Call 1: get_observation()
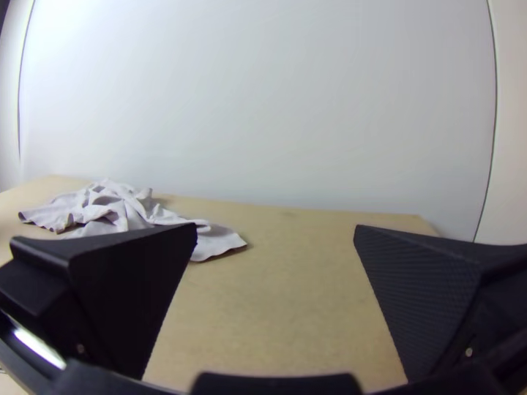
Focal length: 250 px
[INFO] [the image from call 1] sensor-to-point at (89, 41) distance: 55.7cm
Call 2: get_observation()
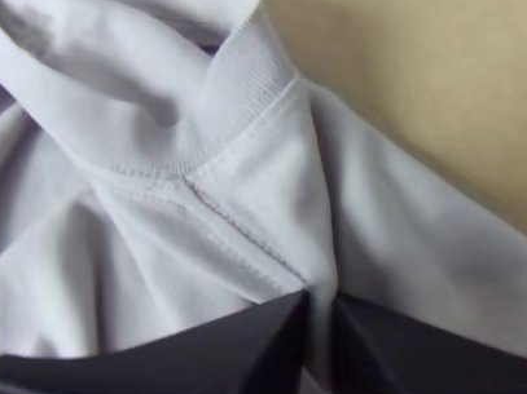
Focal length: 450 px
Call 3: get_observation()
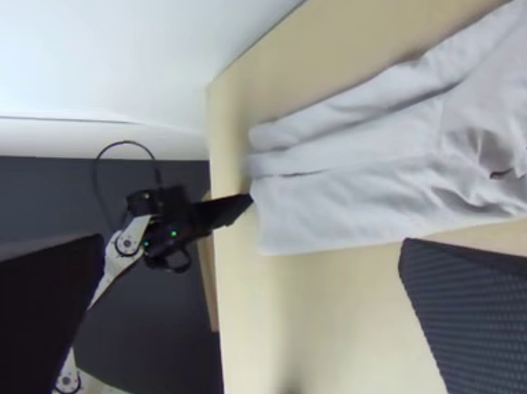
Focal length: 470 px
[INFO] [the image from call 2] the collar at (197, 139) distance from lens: 11.4cm
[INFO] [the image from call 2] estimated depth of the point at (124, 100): 13.3cm
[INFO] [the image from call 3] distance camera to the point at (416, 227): 46.4cm
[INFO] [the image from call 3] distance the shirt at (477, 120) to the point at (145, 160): 168.4cm
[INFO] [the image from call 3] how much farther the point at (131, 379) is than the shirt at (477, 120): 135.4cm
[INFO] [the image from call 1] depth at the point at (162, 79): 56.5cm
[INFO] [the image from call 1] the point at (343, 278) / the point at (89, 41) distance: 94.3cm
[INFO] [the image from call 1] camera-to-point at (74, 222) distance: 39.9cm
